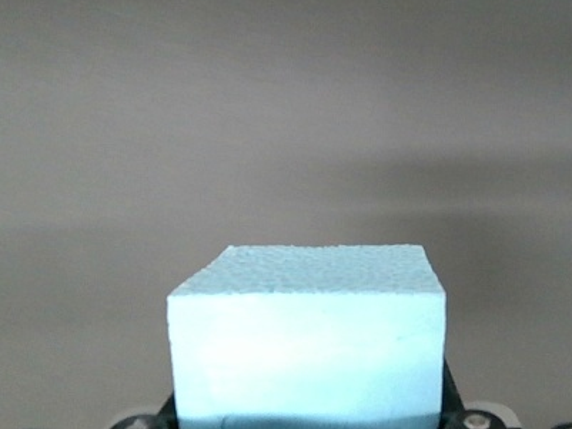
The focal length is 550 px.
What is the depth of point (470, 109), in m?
0.361
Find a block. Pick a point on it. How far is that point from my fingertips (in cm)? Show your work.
Where the fingertips would meet: at (323, 397), depth ≈ 16.4 cm
Block: at (307, 347), depth ≈ 12.7 cm
Forward = object depth - fingertip depth = 12.7 - 16.4 = -3.7 cm
Right of the fingertips ≈ -0.1 cm
Down from the fingertips ≈ -2.6 cm
Distance = sqrt(forward^2 + right^2 + down^2) = sqrt((-3.7)^2 + (-0.1)^2 + (-2.6)^2) = 4.5 cm
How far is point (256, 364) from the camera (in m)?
0.127
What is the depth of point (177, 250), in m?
0.369
